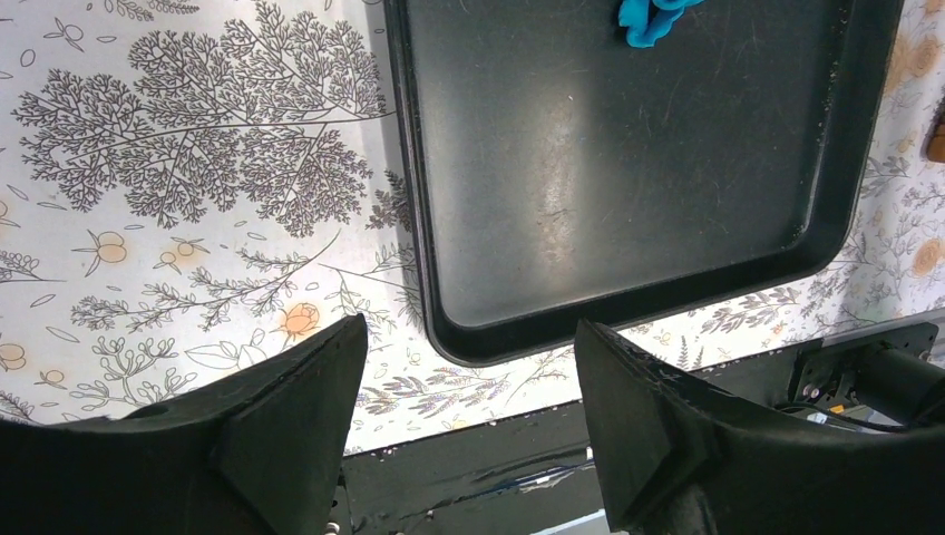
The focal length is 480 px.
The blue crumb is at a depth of 27.1 centimetres.
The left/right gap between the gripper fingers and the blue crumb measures 10.1 centimetres right.
